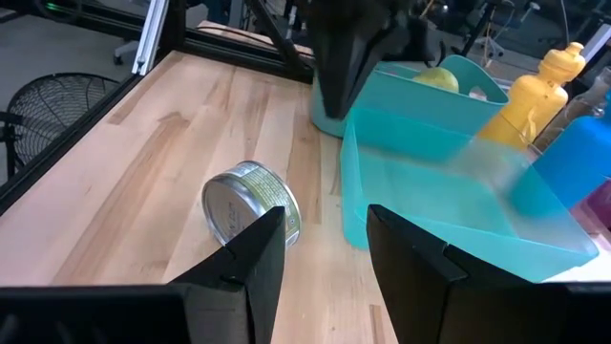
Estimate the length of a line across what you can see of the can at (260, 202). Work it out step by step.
Actual size ≈ 8.2 cm
Opposite edges: (202, 201), (297, 204)
Size in the image = √((297 − 202)² + (204 − 201)²) = 95 px
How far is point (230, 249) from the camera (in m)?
0.072
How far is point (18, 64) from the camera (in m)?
1.736
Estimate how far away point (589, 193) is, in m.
0.387
